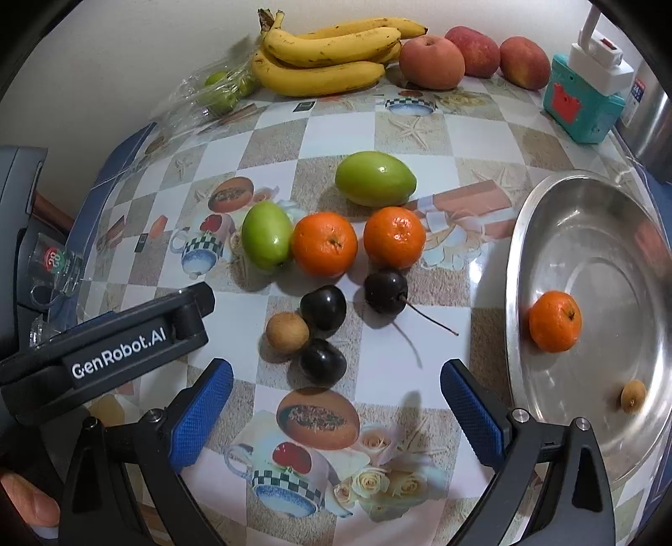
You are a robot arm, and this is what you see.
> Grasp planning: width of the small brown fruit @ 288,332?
25 mm
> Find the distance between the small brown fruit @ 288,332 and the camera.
142 mm
